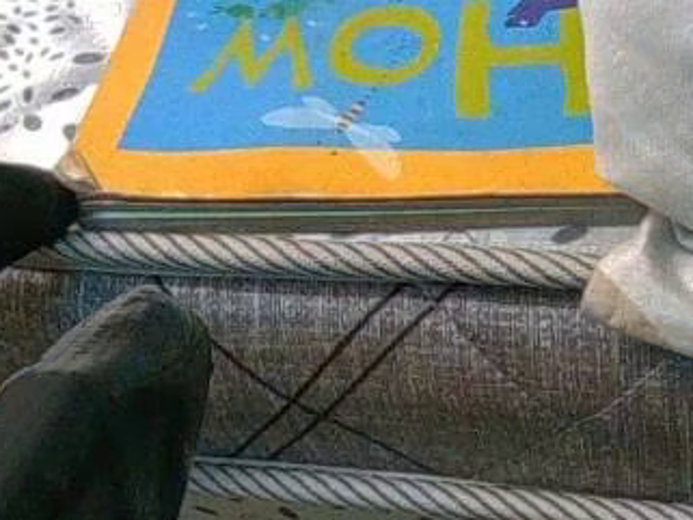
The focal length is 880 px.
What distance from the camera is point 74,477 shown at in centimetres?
6.7

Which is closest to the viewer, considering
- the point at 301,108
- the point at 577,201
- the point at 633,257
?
the point at 633,257

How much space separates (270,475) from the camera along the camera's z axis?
0.239 metres

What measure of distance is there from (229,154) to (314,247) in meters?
0.039

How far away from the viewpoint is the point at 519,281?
0.187m

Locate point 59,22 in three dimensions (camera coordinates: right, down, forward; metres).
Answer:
(-0.086, -0.071, 0.274)

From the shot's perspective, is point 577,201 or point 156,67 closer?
point 577,201

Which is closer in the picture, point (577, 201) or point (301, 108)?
point (577, 201)

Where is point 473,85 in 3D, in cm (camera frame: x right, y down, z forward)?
(3.3, -4.4, 22.3)

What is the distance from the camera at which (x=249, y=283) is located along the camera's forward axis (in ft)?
0.694

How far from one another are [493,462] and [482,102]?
0.091m

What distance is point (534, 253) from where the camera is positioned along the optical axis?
0.613 ft

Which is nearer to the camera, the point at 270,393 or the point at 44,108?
the point at 270,393

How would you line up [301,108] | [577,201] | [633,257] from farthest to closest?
[301,108] → [577,201] → [633,257]

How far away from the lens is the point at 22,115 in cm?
25.3

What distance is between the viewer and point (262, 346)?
0.212 meters

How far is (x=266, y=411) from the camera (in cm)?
22.4

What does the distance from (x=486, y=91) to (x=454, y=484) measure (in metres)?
0.101

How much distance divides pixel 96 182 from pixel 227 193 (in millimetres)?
36

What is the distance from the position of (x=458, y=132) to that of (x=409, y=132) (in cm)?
1.2

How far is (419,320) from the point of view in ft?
0.652

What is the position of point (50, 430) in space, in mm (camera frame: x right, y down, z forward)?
(-22, 13, 68)
